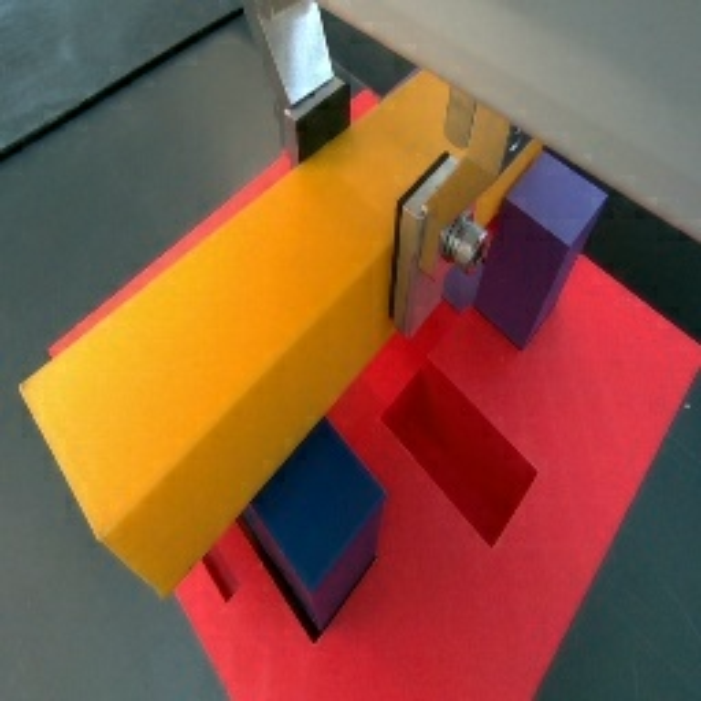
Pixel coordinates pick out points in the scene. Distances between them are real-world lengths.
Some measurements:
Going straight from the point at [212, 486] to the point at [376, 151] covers 8.8 cm.
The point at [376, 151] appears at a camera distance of 13.2 cm.
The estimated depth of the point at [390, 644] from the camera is 15.4 cm.
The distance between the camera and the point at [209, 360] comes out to 9.5 cm.
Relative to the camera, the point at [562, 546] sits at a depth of 16.8 cm.
